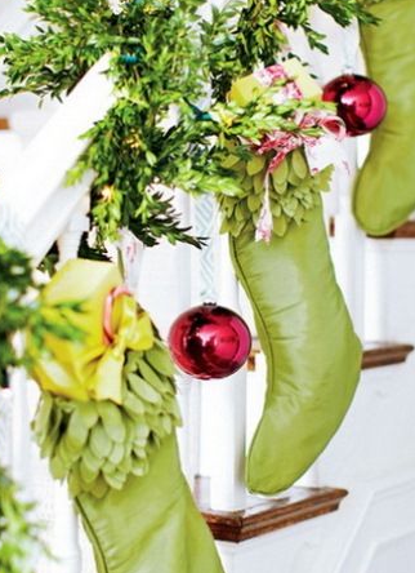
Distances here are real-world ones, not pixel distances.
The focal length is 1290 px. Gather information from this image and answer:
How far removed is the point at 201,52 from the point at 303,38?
2.27 ft

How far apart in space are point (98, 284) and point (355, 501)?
3.39ft

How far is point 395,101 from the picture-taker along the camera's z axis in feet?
6.51

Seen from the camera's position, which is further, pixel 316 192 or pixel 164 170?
pixel 316 192

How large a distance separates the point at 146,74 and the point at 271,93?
0.14 metres

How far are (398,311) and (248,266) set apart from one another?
715 millimetres

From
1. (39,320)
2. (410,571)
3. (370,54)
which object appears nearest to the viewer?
(39,320)

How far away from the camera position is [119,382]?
1.21 metres

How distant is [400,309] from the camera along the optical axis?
231 centimetres

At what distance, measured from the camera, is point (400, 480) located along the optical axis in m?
2.30

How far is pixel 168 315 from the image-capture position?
2112 millimetres

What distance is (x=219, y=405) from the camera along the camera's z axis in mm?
1750

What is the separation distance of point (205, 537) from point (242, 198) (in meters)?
0.45

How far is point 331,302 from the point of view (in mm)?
1711

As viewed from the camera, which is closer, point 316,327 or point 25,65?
point 25,65

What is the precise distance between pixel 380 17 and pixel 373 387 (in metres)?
0.64

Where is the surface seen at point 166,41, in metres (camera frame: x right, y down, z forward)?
(-0.04, -0.24, 1.30)

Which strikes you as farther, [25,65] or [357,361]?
[357,361]

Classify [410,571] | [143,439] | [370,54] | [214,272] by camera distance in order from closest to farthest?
[143,439] → [214,272] → [370,54] → [410,571]

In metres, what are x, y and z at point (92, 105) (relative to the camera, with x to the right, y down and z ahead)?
(-0.12, -0.18, 1.29)

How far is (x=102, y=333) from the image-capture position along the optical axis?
122 centimetres

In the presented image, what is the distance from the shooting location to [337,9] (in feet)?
5.40

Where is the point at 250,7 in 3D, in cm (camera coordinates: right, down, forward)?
(5, -35, 161)
